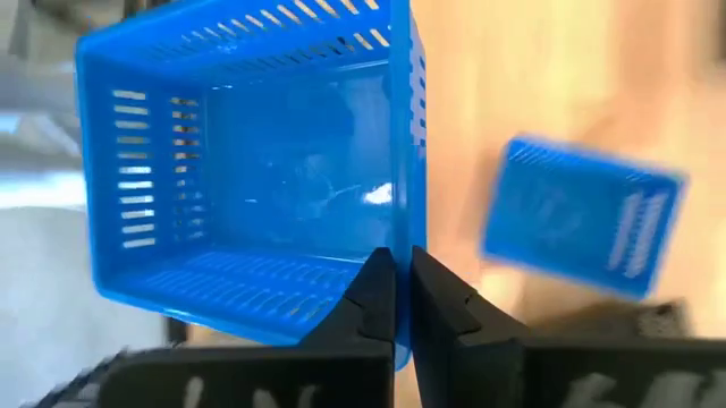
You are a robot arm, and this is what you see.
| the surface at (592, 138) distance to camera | 368 mm |
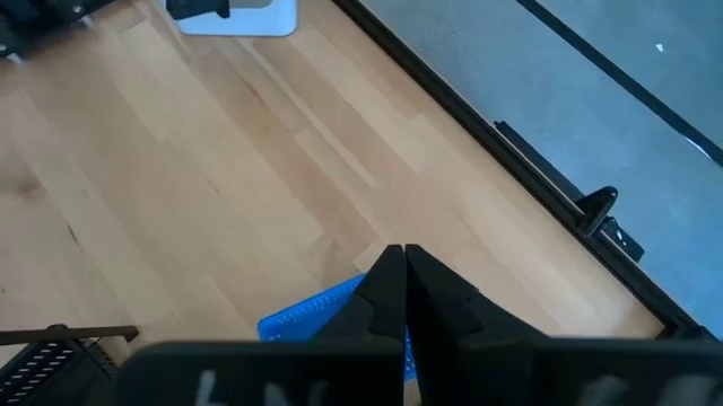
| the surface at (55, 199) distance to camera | 444 mm |
